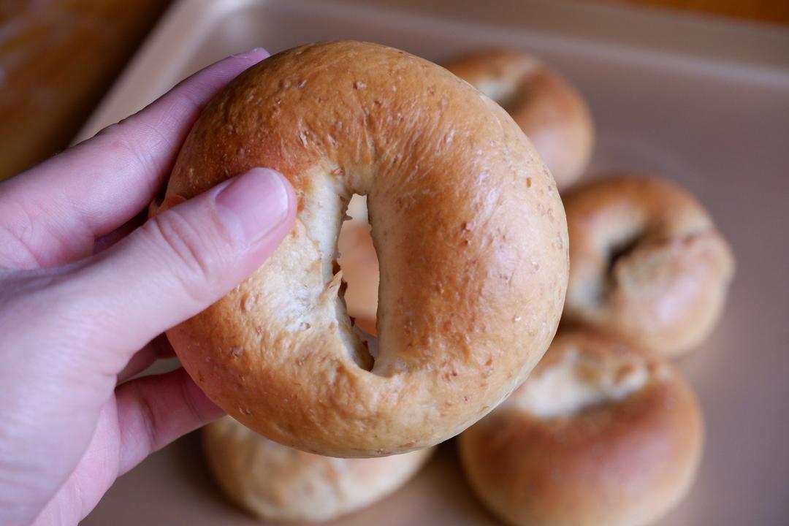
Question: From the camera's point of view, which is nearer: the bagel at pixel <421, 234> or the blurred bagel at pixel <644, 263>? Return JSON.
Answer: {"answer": "bagel"}

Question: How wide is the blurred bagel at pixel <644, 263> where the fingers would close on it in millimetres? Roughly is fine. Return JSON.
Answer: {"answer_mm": 82}

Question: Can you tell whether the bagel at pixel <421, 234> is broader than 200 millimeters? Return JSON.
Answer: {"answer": false}

